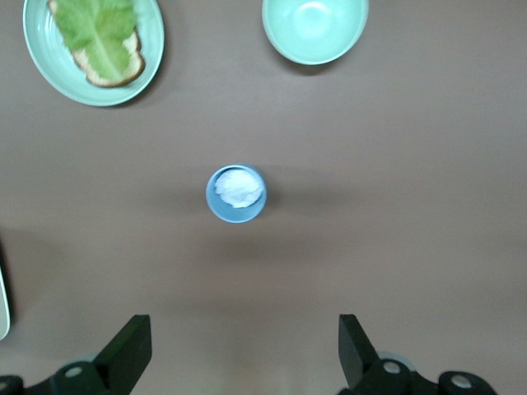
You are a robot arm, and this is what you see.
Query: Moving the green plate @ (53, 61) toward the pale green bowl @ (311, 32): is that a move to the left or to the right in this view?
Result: right
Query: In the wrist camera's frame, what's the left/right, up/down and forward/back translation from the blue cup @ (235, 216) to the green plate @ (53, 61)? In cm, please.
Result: 27.0 centimetres left; 23.2 centimetres up; 1.5 centimetres back
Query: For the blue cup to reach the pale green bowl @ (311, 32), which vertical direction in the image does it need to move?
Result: up
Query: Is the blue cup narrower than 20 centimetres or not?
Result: yes
